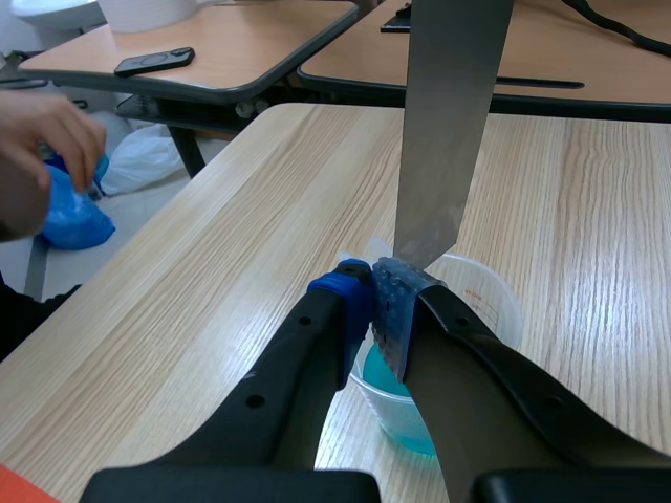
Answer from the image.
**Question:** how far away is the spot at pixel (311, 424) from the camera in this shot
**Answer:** 8.1 centimeters

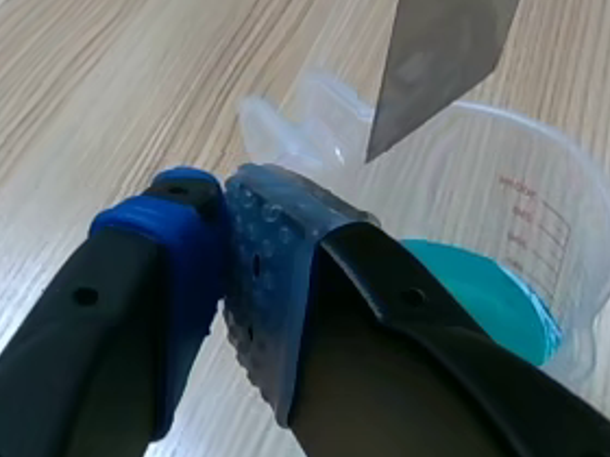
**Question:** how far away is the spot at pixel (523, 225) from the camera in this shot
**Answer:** 26.2 centimeters

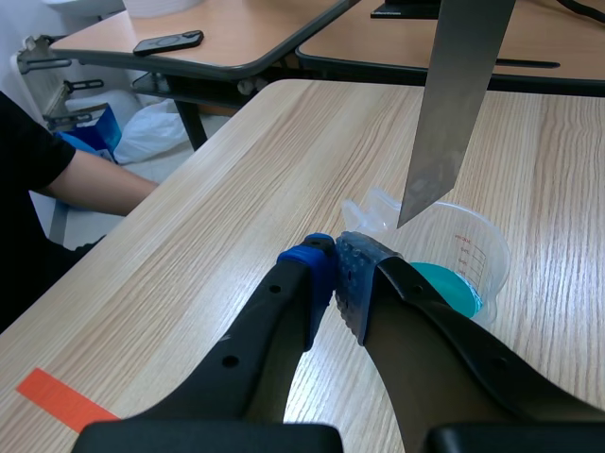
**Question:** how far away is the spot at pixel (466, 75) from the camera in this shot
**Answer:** 17.6 centimeters

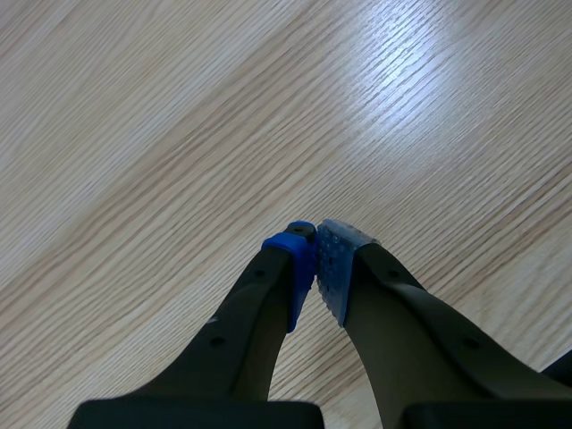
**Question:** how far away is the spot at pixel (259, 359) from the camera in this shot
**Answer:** 7.3 centimeters

